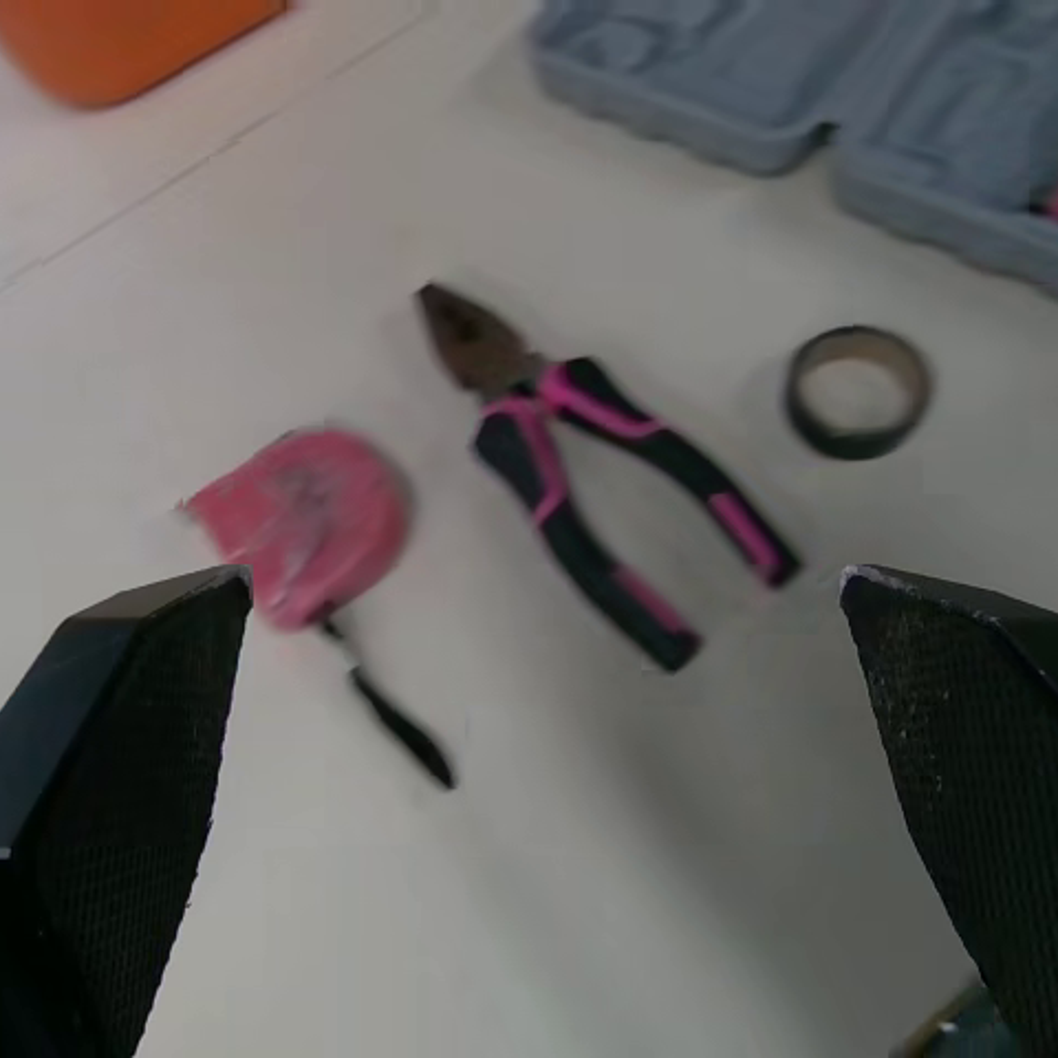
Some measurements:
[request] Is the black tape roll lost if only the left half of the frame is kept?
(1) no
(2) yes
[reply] 2
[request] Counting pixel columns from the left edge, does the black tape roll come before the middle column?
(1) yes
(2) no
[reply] 2
